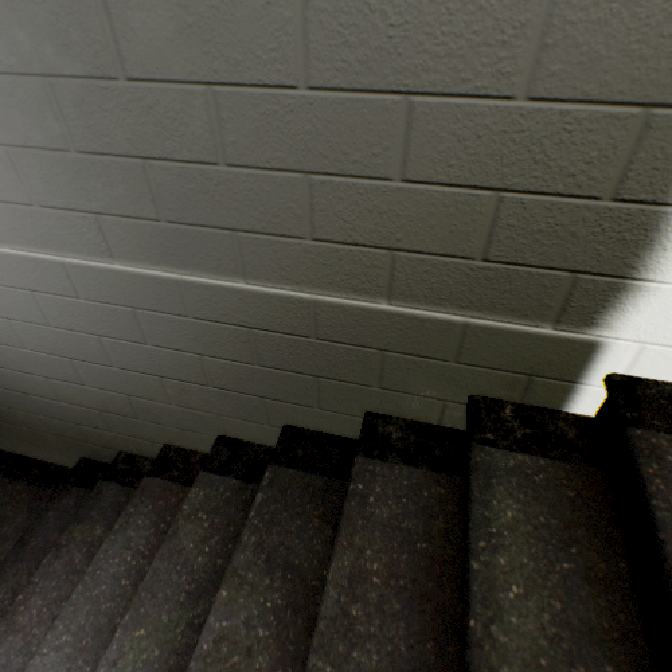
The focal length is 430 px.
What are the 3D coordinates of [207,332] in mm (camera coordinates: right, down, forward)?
(-414, -14, 1370)

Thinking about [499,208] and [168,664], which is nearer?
[499,208]

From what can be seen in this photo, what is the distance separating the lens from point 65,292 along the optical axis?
140 centimetres

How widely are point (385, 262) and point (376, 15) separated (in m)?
0.49

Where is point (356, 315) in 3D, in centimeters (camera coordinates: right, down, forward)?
(5, -6, 117)

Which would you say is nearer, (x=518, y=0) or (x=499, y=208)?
(x=518, y=0)

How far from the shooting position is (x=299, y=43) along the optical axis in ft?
2.52

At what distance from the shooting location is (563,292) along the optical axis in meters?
0.99

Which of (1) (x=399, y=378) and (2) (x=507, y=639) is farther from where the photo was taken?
(1) (x=399, y=378)

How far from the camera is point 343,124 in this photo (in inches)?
33.3

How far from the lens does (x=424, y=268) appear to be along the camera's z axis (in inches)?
40.4

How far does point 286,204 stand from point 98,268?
0.68 metres

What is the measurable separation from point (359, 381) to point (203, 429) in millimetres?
799

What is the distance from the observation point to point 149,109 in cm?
91

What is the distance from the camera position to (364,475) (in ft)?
4.18

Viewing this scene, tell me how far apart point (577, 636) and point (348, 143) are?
1.05 metres

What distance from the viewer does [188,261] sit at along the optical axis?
118cm

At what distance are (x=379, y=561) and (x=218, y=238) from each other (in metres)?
0.92

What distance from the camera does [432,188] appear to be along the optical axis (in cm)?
89

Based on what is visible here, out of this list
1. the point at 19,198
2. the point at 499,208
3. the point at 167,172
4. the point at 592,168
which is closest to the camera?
the point at 592,168

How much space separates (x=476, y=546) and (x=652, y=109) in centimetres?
90

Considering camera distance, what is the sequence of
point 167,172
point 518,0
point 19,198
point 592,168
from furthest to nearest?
point 19,198, point 167,172, point 592,168, point 518,0

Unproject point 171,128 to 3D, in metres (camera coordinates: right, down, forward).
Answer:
(-0.37, -0.47, 0.93)
